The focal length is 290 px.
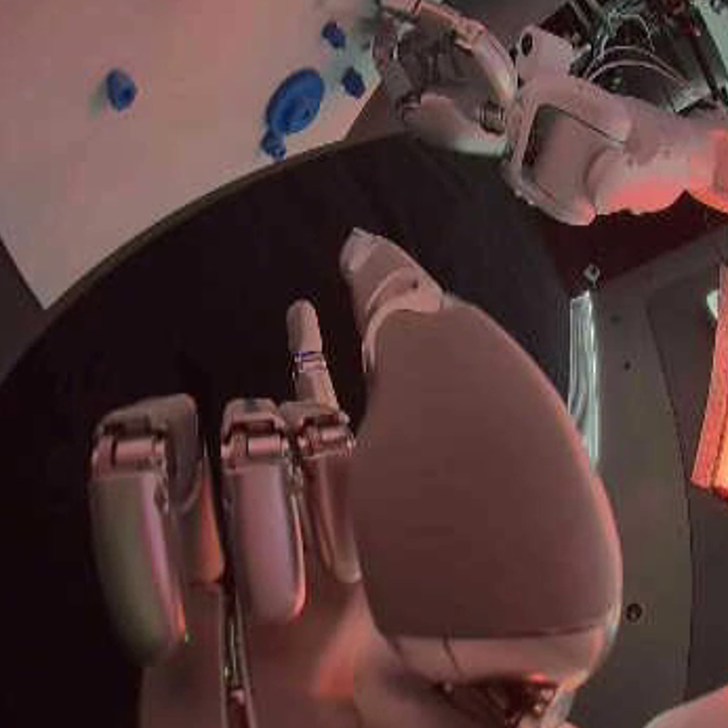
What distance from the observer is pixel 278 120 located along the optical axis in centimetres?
21.9

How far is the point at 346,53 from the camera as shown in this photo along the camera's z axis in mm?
213

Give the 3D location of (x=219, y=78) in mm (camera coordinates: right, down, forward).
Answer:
(-101, -157, 144)

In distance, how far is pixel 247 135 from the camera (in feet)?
0.725

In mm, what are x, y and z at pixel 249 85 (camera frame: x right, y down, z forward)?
(-91, -173, 171)

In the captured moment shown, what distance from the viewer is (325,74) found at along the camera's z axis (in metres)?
0.223

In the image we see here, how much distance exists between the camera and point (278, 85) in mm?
194

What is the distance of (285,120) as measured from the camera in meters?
0.223

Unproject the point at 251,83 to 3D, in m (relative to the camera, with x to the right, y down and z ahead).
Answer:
(-0.089, -0.174, 0.170)

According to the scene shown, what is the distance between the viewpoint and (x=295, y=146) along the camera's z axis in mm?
302

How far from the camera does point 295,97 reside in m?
0.206

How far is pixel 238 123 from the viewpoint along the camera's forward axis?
0.651 ft
